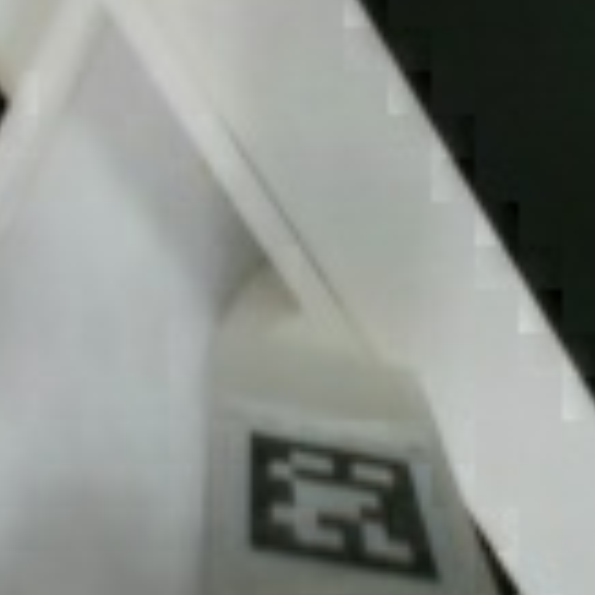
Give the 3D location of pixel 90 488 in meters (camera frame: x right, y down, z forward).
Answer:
(-0.039, 0.020, 0.163)

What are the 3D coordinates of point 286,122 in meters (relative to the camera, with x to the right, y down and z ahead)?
(-0.002, -0.015, 0.128)

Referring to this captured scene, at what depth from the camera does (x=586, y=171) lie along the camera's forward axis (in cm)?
16.3

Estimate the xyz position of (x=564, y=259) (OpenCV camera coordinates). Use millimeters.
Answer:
(51, -4, 164)

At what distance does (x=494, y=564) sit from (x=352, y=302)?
0.184ft

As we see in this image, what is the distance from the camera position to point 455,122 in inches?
6.29

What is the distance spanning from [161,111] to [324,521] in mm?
74

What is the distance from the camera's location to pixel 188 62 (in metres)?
0.13

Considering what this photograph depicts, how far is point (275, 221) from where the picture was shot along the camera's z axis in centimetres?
13.1

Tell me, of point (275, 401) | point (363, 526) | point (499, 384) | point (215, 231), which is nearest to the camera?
point (363, 526)

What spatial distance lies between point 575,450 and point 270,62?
0.198 ft

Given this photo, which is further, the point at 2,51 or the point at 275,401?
the point at 2,51

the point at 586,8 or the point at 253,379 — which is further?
the point at 586,8

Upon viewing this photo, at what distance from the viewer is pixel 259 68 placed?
12.7 centimetres

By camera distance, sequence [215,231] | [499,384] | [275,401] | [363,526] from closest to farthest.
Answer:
[363,526]
[275,401]
[499,384]
[215,231]

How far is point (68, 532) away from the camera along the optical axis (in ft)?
0.54

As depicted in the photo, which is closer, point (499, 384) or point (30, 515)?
point (499, 384)

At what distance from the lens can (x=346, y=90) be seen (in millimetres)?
128

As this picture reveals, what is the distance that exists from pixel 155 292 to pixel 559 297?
0.08 metres

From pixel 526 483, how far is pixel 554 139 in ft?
0.14

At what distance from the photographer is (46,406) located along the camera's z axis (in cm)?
16.1

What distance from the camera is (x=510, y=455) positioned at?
13.8cm
